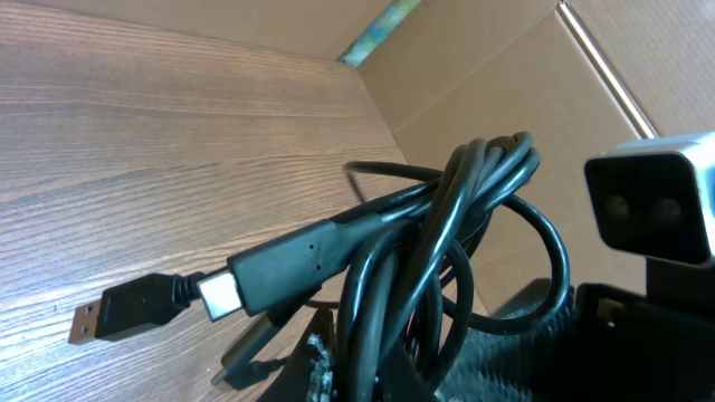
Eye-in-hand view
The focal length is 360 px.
Question: At what distance from the camera does the spot at pixel (101, 61) appear, in mm? Roughly is fine. Just the number.
Answer: 495

Question: How far away from the viewer does the spot at pixel (524, 278) sit, in mm? Roughly is fine. Just the number.
Answer: 781

Question: which one closer to camera, the spot at pixel (506, 111) or the spot at pixel (207, 323)?
Answer: spot at pixel (207, 323)

Question: depth from camera for the spot at pixel (249, 136)
Use mm. Roughly is fine. Just the number.
Answer: 611

